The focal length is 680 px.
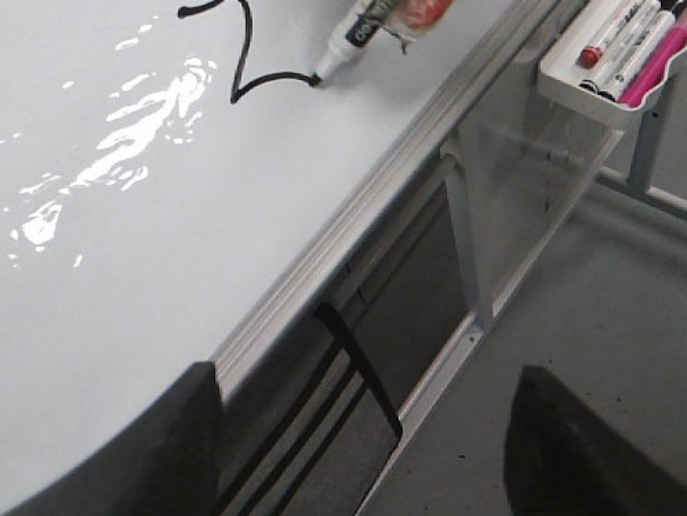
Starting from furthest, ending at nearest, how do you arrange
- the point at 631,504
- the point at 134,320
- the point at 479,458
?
the point at 479,458, the point at 134,320, the point at 631,504

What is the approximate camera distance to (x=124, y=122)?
0.269m

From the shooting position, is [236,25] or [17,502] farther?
[236,25]

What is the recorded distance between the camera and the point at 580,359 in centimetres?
109.4

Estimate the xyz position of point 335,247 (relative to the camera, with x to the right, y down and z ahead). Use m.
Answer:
(-0.003, -0.005, 0.312)

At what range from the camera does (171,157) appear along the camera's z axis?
279 mm

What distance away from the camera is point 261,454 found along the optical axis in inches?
16.37

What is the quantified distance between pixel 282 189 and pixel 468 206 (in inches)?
9.57

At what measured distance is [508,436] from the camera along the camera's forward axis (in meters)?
0.113

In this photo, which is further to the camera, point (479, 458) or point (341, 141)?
point (479, 458)

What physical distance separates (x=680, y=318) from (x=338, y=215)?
0.958 m

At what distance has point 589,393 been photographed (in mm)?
1067

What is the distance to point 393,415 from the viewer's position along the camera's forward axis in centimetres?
60.0

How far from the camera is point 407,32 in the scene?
27.7 cm

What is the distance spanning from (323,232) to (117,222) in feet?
0.294

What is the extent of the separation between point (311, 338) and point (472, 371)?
0.760 metres

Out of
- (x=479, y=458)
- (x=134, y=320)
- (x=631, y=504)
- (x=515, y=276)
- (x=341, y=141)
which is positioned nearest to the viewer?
(x=631, y=504)

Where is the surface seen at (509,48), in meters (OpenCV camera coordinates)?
(0.088, -0.111, 0.353)

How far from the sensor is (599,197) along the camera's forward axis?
48.00 inches

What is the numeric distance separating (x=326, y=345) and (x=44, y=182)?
0.706ft

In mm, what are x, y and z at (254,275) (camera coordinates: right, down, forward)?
(-39, 7, 301)

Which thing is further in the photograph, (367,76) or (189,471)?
(367,76)

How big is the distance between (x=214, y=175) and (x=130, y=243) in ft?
0.144
